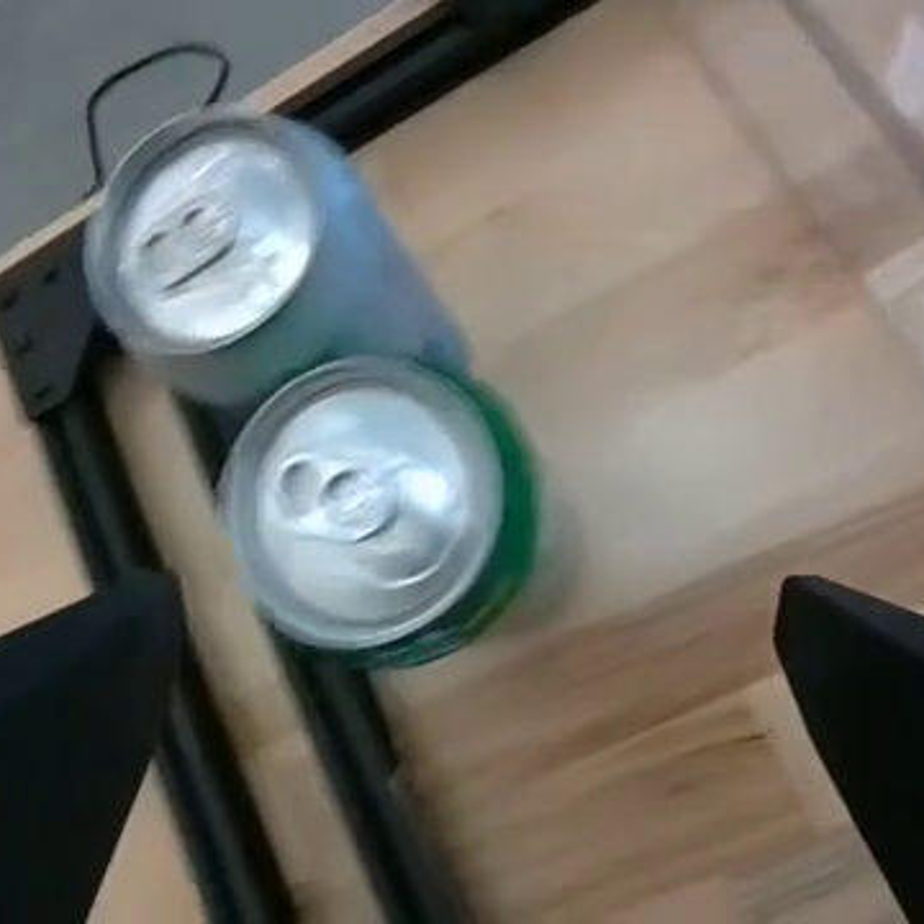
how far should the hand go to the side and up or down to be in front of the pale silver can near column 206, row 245 Left by 0.053 m / up by 0.040 m.
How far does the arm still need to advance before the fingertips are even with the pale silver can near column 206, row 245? About 0.088 m.
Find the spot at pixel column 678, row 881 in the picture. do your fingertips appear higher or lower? Higher.
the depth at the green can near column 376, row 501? About 0.159 m.
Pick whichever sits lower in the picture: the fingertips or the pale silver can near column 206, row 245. The fingertips.
